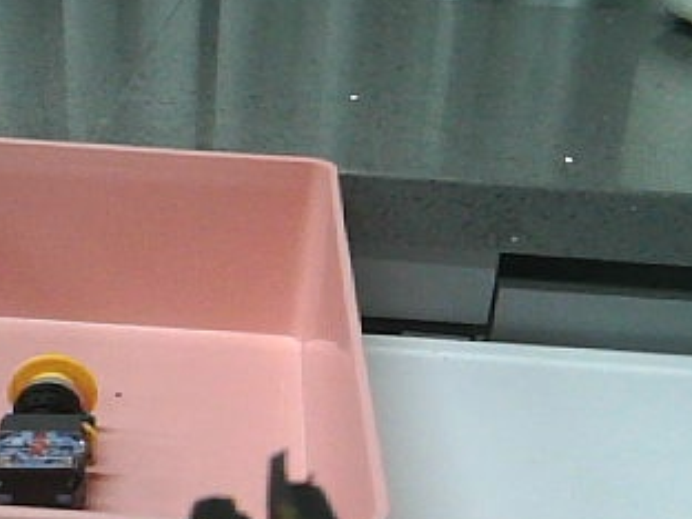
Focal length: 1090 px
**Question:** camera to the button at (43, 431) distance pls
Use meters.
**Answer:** 0.427 meters

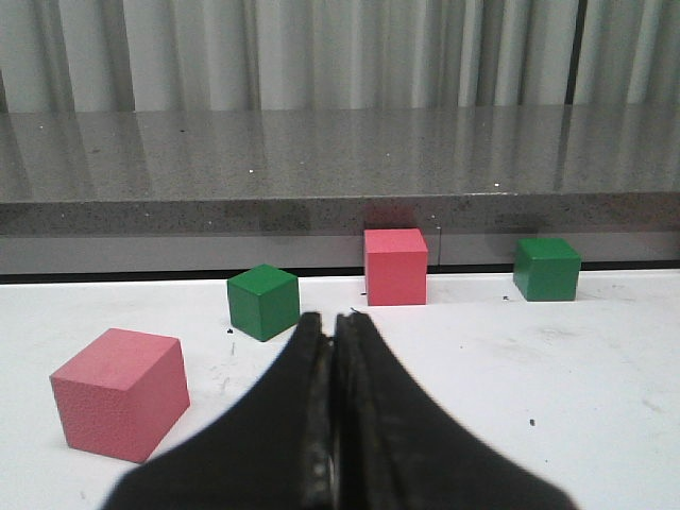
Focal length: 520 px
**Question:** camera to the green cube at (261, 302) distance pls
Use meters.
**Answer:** 0.460 meters

